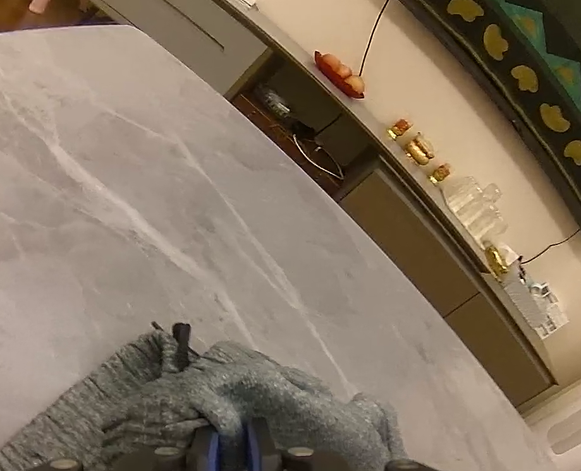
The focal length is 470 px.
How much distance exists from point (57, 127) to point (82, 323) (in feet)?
0.545

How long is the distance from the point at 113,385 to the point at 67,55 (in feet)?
1.120

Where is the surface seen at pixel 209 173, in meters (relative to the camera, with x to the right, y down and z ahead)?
(-0.072, -0.058, 0.424)

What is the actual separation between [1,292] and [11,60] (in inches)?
9.31

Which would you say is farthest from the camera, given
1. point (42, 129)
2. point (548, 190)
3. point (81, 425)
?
point (548, 190)

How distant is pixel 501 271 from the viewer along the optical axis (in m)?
1.776

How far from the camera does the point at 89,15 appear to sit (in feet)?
5.001

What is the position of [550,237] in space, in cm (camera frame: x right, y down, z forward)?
(111.4, -3.8, 180.5)

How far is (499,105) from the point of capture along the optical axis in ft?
5.225

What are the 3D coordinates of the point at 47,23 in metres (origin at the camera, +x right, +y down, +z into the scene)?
(-0.856, -0.836, 1.461)

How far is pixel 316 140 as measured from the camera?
5.673ft

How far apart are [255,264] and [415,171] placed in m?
1.381

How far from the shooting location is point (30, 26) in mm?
1390

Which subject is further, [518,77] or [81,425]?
[518,77]

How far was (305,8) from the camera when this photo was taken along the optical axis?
5.492 ft

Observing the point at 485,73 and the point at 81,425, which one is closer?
the point at 81,425

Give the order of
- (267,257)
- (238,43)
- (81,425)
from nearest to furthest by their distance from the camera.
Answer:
(81,425) → (267,257) → (238,43)

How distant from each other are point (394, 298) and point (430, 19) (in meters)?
1.345

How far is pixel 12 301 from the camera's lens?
19.2cm

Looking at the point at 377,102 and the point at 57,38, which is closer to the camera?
the point at 57,38

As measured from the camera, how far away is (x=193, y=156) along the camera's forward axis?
42.2cm

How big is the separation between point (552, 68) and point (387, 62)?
0.632 meters

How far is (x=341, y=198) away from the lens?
5.094 feet
